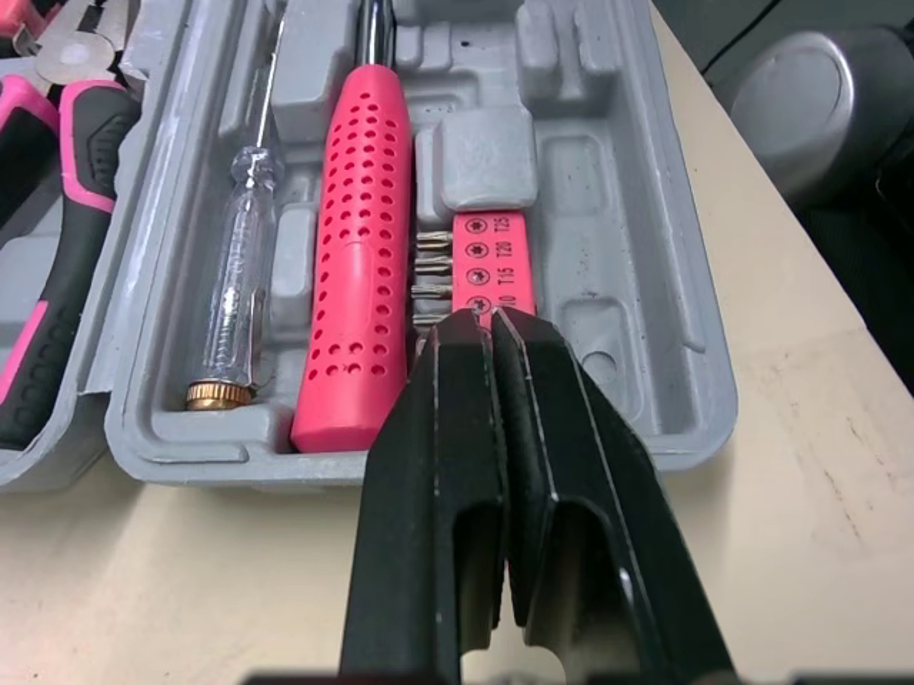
Measured across, the pink perforated handle comes to 0.8 inches.
The image puts the pink perforated handle at a depth of 4.8 inches.
The camera depth at the pink bit holder is 4.8 inches.
